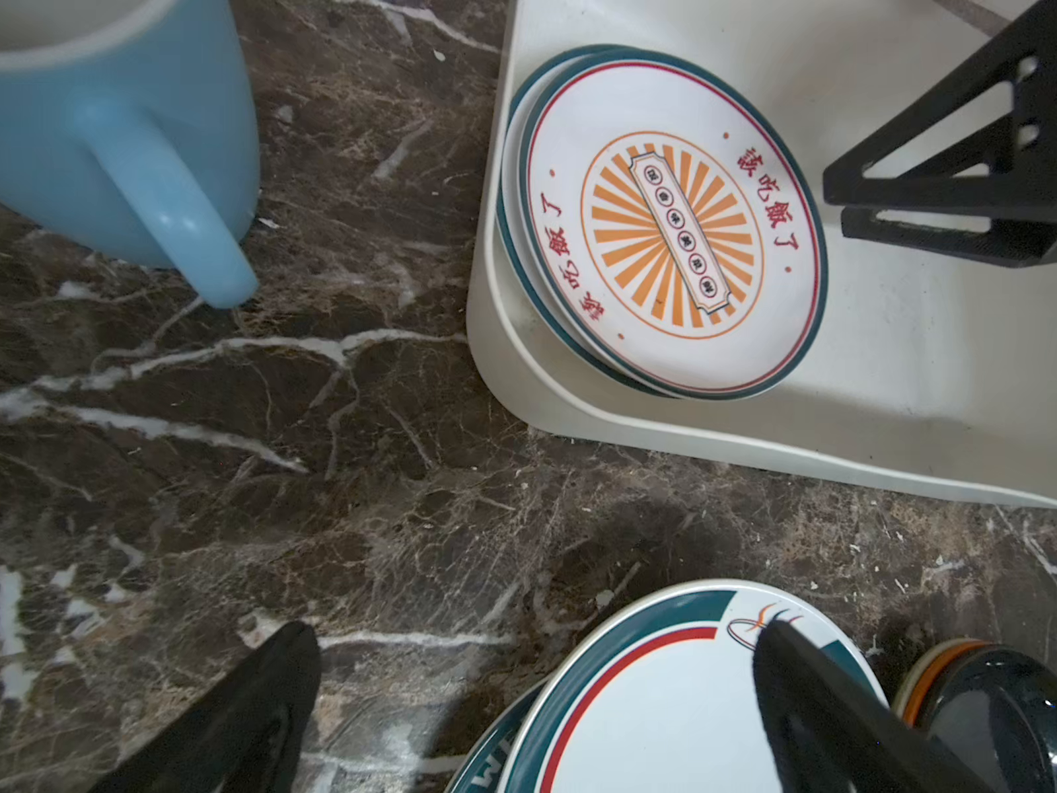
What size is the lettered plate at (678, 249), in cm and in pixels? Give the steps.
True size ≈ 17.3 cm
Opposite edges: (572, 64), (772, 385)
Size in the image = sqrt((772 - 572)^2 + (385 - 64)^2) = 378 px
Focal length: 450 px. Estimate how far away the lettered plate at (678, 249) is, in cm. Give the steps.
Depth = focal length * true size / size in the image = 450 * 17.3 / 378 = 20.6 cm
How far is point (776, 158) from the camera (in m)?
0.248
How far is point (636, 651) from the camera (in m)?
0.181
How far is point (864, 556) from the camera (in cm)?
26.5
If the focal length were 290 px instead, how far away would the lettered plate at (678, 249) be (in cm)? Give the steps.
Depth = focal length * true size / size in the image = 290 * 17.3 / 378 = 13.3 cm
